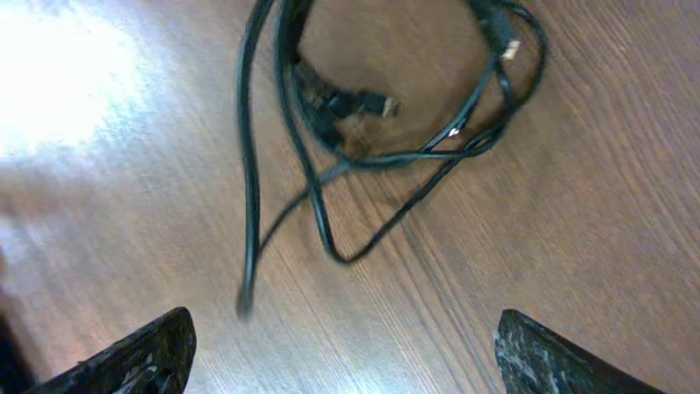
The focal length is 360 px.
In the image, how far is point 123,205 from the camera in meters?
0.291

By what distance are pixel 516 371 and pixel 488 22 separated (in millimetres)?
241

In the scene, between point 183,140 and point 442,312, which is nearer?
point 442,312

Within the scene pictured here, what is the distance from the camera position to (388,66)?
0.262 metres

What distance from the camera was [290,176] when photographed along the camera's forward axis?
0.273 metres

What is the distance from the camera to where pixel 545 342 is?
73 millimetres

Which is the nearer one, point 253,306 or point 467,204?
point 467,204

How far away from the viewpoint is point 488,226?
0.255 meters

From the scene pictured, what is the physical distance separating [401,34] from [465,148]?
96mm

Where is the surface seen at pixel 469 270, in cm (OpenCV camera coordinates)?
(8.9, 5.5, 25.8)

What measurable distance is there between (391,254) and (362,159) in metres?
0.074

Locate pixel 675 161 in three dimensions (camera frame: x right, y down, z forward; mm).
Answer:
(224, -23, 239)

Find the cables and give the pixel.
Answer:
[327,164]

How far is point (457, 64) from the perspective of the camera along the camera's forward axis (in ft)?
0.839

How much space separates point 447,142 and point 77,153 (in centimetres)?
30.2

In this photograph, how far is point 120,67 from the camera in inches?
11.34

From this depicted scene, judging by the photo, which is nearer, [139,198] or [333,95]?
[333,95]

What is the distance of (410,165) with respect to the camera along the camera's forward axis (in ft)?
0.857
